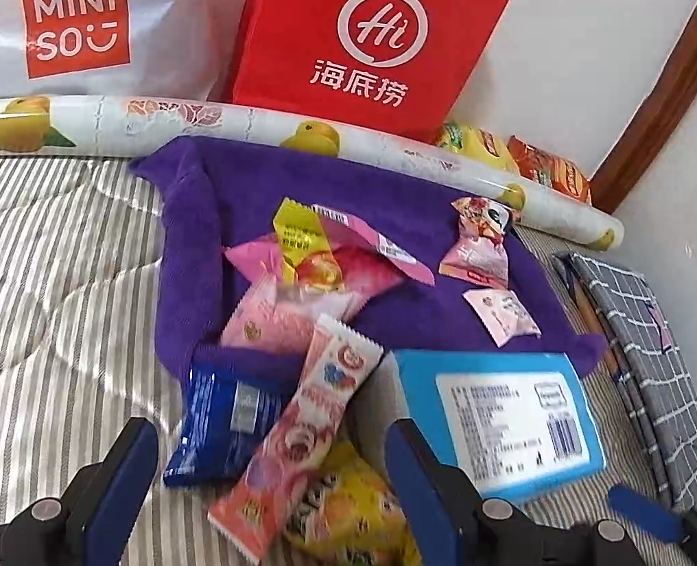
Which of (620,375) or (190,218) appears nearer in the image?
(190,218)

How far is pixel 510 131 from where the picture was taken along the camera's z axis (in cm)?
60.4

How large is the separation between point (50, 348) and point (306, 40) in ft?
1.05

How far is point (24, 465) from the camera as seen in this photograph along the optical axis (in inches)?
5.70

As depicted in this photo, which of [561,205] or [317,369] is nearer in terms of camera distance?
[317,369]

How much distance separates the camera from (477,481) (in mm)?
179

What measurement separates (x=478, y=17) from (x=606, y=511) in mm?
452

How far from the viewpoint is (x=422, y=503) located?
87mm

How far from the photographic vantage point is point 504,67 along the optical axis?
51.3 cm

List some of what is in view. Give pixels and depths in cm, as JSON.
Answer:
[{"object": "yellow packet", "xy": [348, 507], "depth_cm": 16.2}, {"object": "lemon-printed roll", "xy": [210, 123], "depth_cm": 30.9}, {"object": "light blue box", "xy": [499, 425], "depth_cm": 20.6}, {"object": "long pink wafer packet", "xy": [300, 431], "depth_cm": 18.2}, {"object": "dark blue packet", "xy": [221, 425], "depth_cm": 17.8}, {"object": "purple towel", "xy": [197, 226], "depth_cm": 24.3}]

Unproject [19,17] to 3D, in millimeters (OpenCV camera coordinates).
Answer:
(-240, -221, 205)

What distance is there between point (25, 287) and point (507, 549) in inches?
10.89

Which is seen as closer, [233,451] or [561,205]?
[233,451]

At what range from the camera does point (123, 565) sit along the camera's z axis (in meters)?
0.14

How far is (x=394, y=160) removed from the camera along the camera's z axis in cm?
38.6

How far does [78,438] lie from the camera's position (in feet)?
0.55

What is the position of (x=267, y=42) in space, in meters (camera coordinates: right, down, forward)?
(-0.062, -0.215, 0.326)

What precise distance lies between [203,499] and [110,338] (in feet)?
0.35
